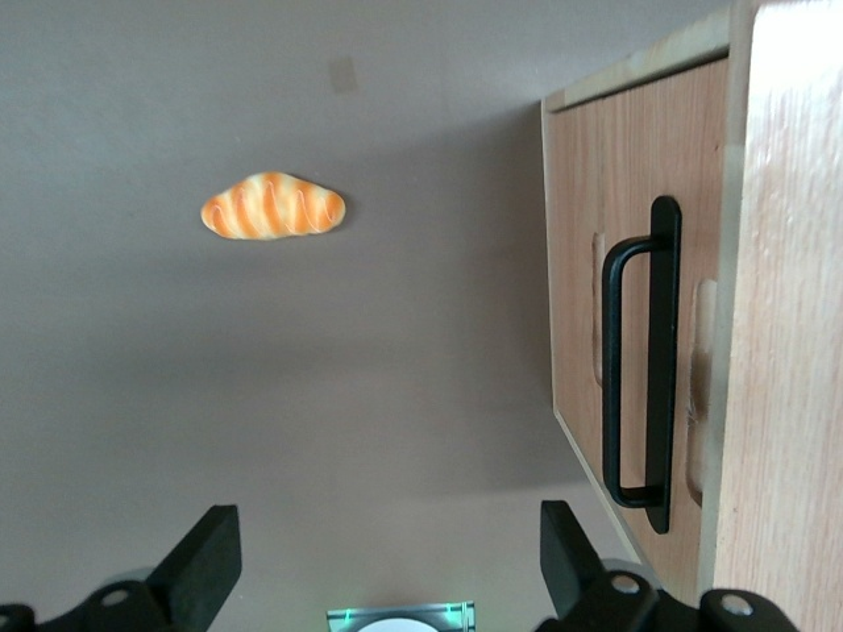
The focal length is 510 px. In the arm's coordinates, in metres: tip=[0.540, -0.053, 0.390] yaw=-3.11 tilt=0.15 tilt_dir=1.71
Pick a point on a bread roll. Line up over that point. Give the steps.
Bread roll: pixel (271, 207)
Where the gripper would land: (405, 257)
Offset right in the image: about -0.123 m
Offset up in the image: about 0.056 m
Image right, in the arm's axes = (cos(yaw), sin(yaw)) = (cos(-3.11), sin(-3.11)) = (-1.000, -0.032)
Image up, in the arm's axes = (-sin(yaw), cos(yaw)) = (0.032, -1.000)
Move = offset right * image right + offset up * image up = -0.123 * (-1.000, -0.032) + 0.056 * (0.032, -1.000) = (0.125, -0.052) m
Goal = tip + move = (0.540, -0.053) + (0.125, -0.052) = (0.665, -0.105) m
Distance to move = sqrt(0.125^2 + (-0.052)^2) = 0.135 m
Already lined up (within 0.02 m)? 0.135 >= 0.02, so no
